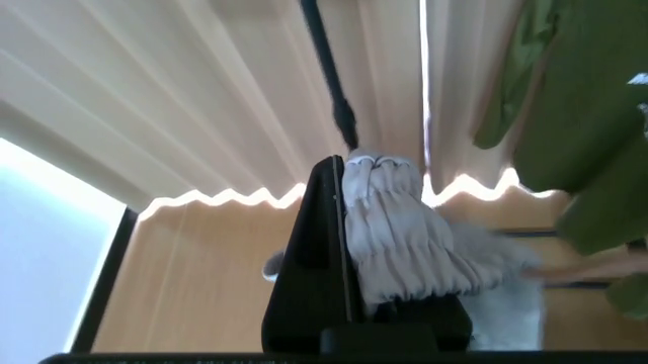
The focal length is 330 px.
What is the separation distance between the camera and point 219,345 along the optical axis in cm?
128.4

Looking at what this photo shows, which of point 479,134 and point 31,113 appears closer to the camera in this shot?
point 479,134

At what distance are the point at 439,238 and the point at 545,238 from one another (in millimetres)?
1231

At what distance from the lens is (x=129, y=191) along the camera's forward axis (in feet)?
5.163

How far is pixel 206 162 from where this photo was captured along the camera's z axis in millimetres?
1281

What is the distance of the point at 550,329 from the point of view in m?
0.962

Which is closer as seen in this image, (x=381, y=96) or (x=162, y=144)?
(x=381, y=96)

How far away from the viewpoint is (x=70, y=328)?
137.1 cm

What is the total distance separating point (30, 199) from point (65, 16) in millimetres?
847

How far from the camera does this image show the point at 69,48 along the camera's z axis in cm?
82.9

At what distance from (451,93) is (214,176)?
3.192 feet

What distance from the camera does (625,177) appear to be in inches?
20.39

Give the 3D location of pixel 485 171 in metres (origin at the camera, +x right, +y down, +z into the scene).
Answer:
(0.573, -0.038, 1.126)

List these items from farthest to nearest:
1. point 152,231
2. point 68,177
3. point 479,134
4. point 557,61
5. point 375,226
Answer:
1. point 152,231
2. point 68,177
3. point 479,134
4. point 557,61
5. point 375,226

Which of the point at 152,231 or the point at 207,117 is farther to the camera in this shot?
the point at 152,231

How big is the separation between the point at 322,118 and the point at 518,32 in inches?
22.46

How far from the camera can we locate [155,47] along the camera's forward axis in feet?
2.519

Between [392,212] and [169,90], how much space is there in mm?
961

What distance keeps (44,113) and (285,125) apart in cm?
82.5

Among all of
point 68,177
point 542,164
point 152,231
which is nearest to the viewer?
point 542,164

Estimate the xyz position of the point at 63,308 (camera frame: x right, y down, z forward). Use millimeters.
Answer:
(-1033, 516, 1345)

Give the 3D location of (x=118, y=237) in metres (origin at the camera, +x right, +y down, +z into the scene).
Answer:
(-0.968, 0.267, 1.618)

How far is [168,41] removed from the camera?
30.32 inches
